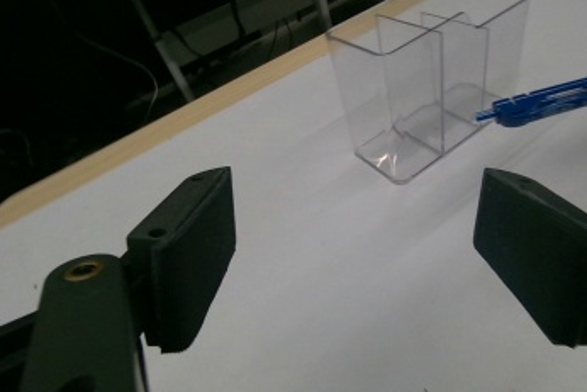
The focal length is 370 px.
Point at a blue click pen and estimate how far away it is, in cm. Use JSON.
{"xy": [518, 109], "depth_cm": 17.6}
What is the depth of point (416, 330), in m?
0.195
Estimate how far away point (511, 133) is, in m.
0.280
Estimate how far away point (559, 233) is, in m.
0.077
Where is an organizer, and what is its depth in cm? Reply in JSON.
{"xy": [426, 51], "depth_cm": 20.9}
